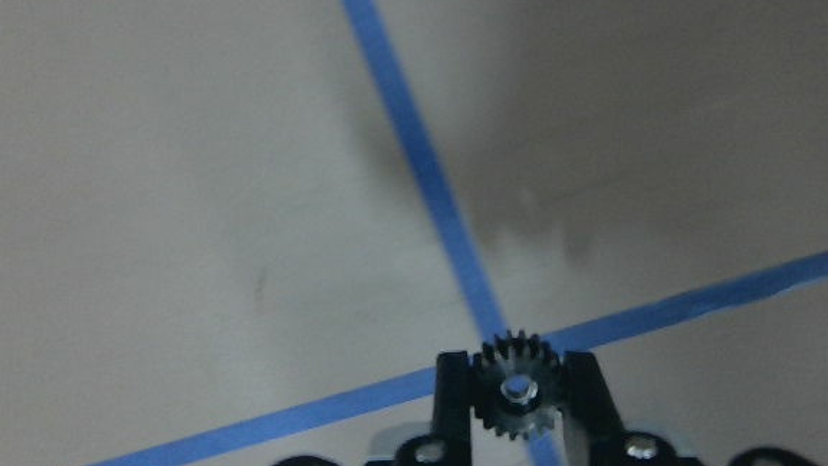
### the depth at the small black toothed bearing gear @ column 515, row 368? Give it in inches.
5.6 in.

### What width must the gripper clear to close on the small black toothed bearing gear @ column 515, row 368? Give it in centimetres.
1.8 cm.

